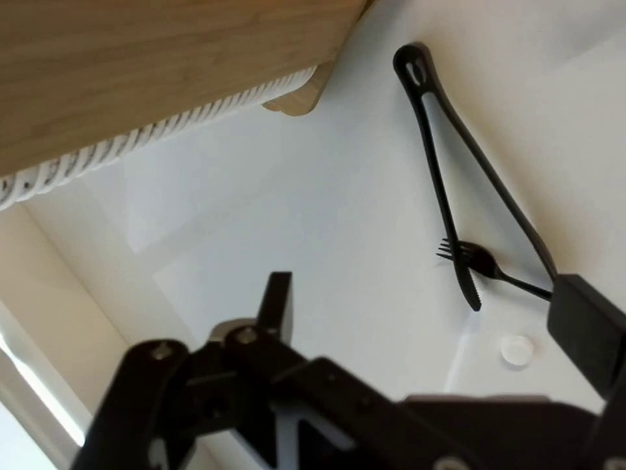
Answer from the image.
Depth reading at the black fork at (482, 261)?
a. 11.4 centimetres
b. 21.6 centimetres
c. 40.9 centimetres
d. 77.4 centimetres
c.
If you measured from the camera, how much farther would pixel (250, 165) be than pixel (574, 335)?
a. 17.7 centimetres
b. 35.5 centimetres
b.
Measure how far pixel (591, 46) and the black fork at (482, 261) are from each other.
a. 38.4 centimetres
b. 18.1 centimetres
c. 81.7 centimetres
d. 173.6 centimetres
b.
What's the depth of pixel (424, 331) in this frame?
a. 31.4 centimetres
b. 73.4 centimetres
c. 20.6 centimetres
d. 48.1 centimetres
d.
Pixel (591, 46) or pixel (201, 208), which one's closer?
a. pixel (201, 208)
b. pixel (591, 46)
b.
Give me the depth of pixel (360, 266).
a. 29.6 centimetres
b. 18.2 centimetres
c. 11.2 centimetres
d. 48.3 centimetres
d.
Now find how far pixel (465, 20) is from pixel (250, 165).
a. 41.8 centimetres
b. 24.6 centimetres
b.
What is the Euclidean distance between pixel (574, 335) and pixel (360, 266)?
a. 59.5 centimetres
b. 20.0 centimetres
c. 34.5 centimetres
c.
